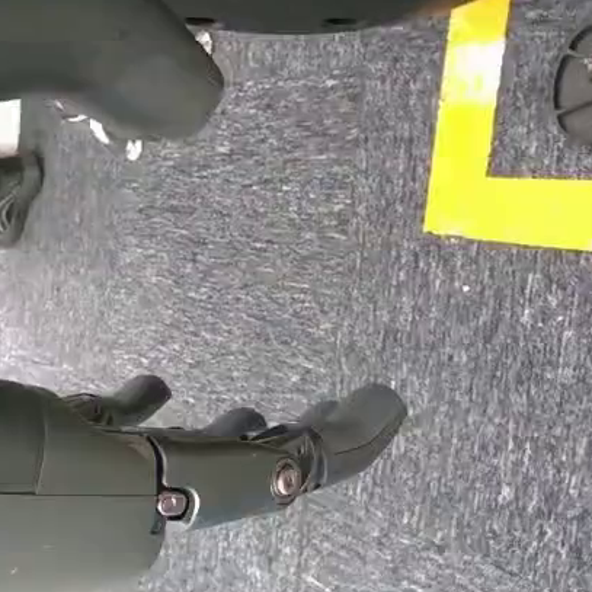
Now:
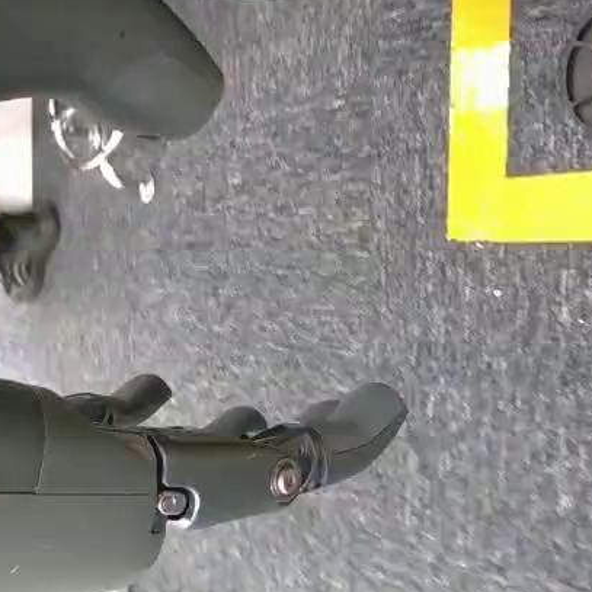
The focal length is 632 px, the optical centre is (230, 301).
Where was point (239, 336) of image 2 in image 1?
[213, 304]
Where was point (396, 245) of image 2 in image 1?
[374, 231]
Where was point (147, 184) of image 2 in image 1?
[135, 142]
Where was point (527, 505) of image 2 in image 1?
[470, 492]
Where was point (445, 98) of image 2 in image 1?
[436, 90]
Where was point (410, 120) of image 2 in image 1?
[400, 108]
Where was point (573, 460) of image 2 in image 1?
[518, 454]
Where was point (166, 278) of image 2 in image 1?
[146, 239]
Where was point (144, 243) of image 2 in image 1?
[127, 202]
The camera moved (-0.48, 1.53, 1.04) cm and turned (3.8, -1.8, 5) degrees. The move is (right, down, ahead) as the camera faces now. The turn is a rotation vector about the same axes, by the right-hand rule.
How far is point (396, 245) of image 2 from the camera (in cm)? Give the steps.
Match in image 1: (374, 231)
Lens distortion: small
Without the rotation = (374, 231) rotated by (-3.8, 1.8, -5) degrees = (389, 260)
Shift in y = 260 - 245 = 15 px
Pixels from centre = 260 - 301 = -41 px
Depth = (focal length * move down - pixels from centre * move ahead) / shift = (632 * 1.53 - (-41) * 1.04) / 15 = (966.96 - (-42.64)) / 15 = 1009.6 / 15 = 67.3 cm
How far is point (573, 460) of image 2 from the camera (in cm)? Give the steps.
Match in image 1: (518, 454)
Lens distortion: small
Without the rotation = (518, 454) rotated by (-3.8, 1.8, -5) degrees = (562, 474)
Shift in y = 474 - 460 = 14 px
Pixels from centre = 474 - 301 = 173 px
Depth = (focal length * move down - pixels from centre * move ahead) / shift = (632 * 1.53 - 173 * 1.04) / 14 = (966.96 - 179.92) / 14 = 787.04 / 14 = 56.2 cm
